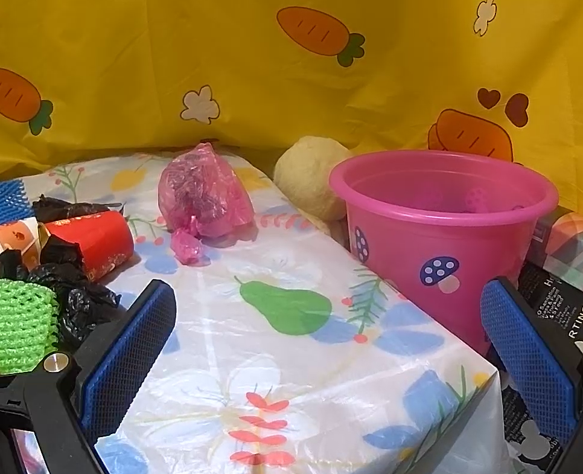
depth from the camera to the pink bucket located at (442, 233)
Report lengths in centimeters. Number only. 27.8
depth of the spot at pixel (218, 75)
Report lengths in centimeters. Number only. 53.7
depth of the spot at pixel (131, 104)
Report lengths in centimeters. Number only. 51.0
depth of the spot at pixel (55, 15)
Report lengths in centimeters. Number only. 42.1
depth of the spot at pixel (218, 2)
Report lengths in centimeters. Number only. 50.8
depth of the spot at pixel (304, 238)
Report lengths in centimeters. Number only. 40.3
